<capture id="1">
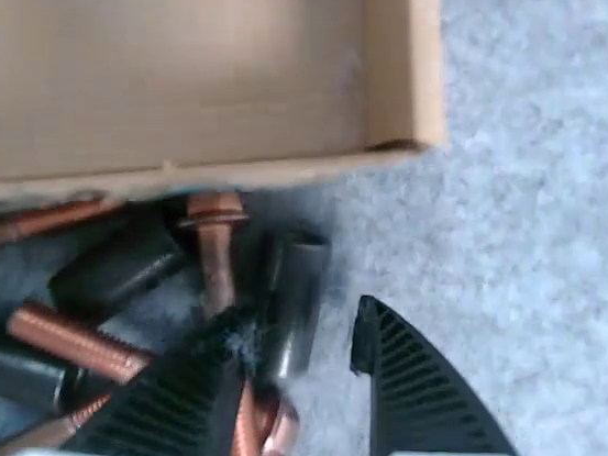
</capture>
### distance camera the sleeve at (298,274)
In this image, the depth of the sleeve at (298,274) is roughly 122 millimeters.

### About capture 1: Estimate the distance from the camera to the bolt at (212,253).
The camera sees the bolt at (212,253) at a depth of 126 millimeters.

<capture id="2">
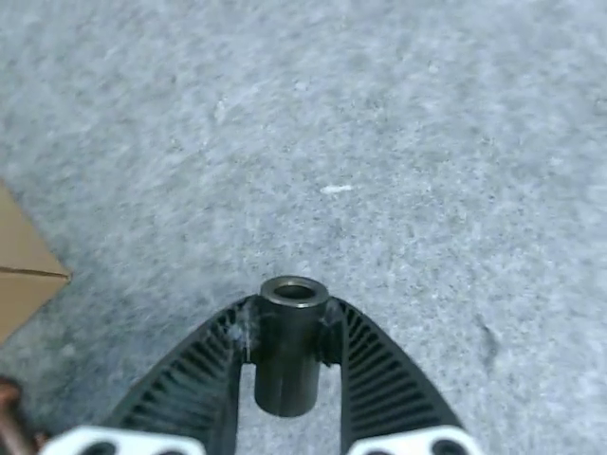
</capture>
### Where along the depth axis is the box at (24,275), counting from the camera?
The camera depth at the box at (24,275) is 165 millimeters.

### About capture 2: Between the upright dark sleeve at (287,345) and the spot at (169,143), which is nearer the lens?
Of the spot at (169,143) and the upright dark sleeve at (287,345), the camera is closer to the upright dark sleeve at (287,345).

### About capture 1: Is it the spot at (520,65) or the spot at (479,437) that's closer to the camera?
Of the spot at (520,65) and the spot at (479,437), nearest the camera position is the spot at (479,437).

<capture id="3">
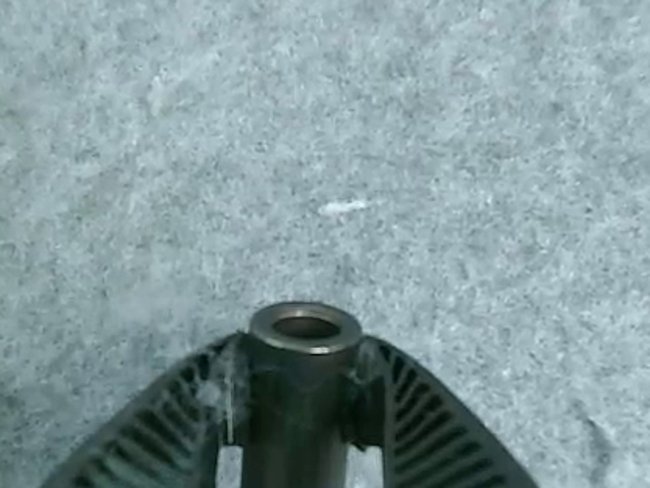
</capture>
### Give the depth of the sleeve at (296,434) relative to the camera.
The z-distance from the camera to the sleeve at (296,434) is 118 millimeters.

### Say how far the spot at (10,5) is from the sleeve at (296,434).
The distance separating the spot at (10,5) and the sleeve at (296,434) is roughly 173 millimeters.

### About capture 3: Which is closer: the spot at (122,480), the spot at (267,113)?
Between the spot at (122,480) and the spot at (267,113), the lens is nearest to the spot at (122,480).

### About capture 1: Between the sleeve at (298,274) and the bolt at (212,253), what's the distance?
Taking depth into account, the sleeve at (298,274) and the bolt at (212,253) are 23 millimeters apart.

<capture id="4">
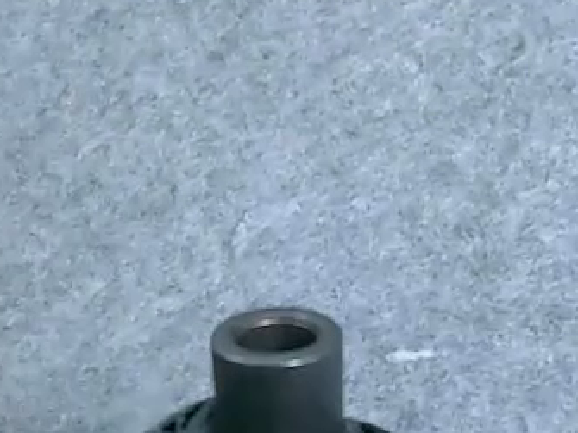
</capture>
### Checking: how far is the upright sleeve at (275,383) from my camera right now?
From the lens, the upright sleeve at (275,383) is about 104 millimeters away.

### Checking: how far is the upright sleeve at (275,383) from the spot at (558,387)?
Between the upright sleeve at (275,383) and the spot at (558,387), the distance is 132 millimeters.

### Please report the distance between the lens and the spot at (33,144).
The spot at (33,144) sits 276 millimeters from the camera.

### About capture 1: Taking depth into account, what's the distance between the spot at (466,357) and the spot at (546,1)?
A straight line from the spot at (466,357) to the spot at (546,1) would be 94 millimeters long.

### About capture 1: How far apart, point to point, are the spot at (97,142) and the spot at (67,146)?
Measured point to point, the spot at (97,142) and the spot at (67,146) are 8 millimeters apart.

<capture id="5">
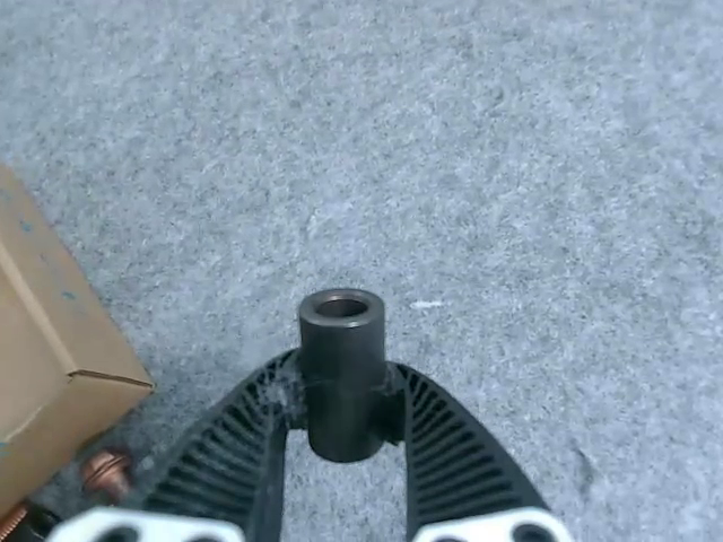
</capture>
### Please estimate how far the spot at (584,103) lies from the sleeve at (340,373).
The vector from the spot at (584,103) to the sleeve at (340,373) has a length of 196 millimeters.

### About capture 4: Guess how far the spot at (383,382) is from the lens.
From where the picture was taken, the spot at (383,382) is about 219 millimeters away.

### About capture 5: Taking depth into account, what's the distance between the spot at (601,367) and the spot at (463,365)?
Measured point to point, the spot at (601,367) and the spot at (463,365) are 53 millimeters apart.

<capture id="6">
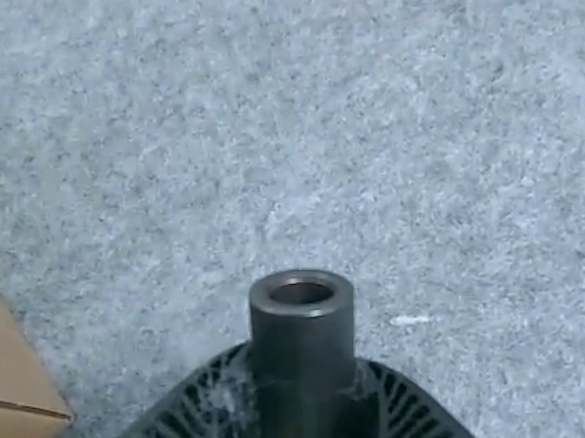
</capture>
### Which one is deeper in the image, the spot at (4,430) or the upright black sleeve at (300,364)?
Between the upright black sleeve at (300,364) and the spot at (4,430), the more distant from the lens is the spot at (4,430).

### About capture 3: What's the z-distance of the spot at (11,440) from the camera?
From where the picture was taken, the spot at (11,440) is about 193 millimeters away.

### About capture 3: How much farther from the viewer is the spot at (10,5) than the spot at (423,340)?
The extra depth of the spot at (10,5) over the spot at (423,340) is 37 millimeters.

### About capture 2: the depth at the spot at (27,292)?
The spot at (27,292) appears at a camera distance of 174 millimeters.

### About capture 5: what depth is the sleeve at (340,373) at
From where the picture was taken, the sleeve at (340,373) is about 108 millimeters away.

